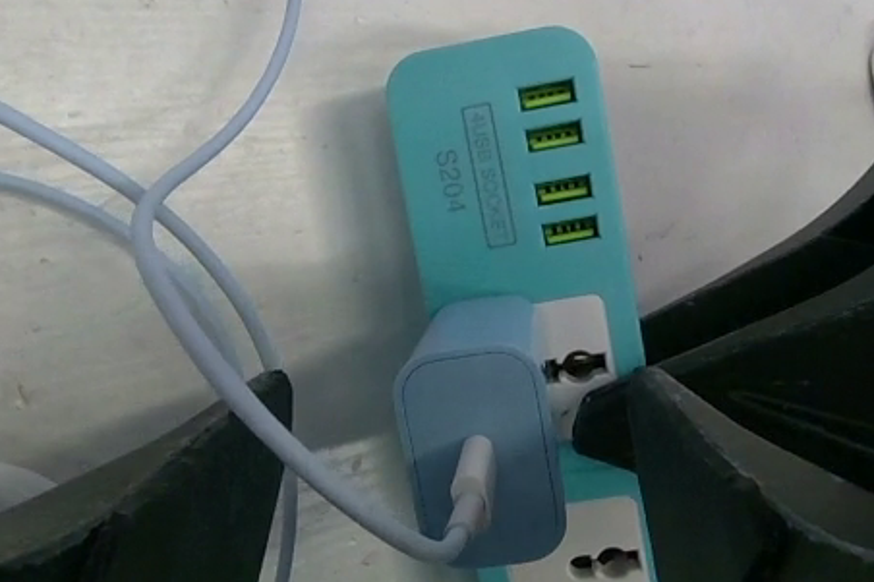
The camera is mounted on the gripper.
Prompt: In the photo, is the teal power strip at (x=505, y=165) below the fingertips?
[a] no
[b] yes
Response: [a]

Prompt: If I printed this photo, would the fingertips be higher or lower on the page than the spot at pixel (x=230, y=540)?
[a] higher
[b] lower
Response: [a]

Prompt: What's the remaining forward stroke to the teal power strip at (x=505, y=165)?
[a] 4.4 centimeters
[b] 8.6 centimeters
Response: [a]

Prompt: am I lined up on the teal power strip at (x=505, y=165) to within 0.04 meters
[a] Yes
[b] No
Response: [a]

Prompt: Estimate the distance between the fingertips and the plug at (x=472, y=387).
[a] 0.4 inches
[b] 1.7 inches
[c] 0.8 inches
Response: [a]

